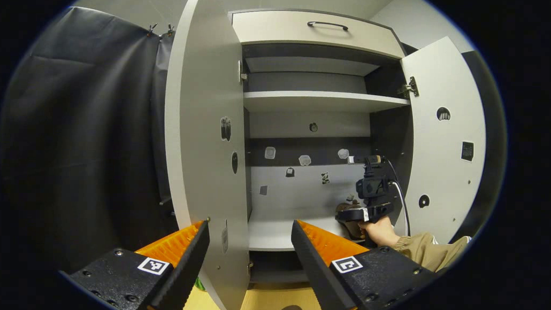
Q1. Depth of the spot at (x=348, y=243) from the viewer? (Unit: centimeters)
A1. Roughly 9.9 cm from the viewpoint.

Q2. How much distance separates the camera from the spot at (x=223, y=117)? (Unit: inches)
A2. Its depth is about 8.7 in.

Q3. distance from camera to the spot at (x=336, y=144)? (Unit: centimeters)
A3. Roughly 64.8 cm.

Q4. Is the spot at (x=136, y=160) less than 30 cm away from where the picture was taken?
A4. no

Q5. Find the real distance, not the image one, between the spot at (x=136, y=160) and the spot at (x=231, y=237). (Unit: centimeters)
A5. It comes to 61.8 cm.

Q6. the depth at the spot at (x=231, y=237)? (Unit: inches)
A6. 9.6 in from the camera.

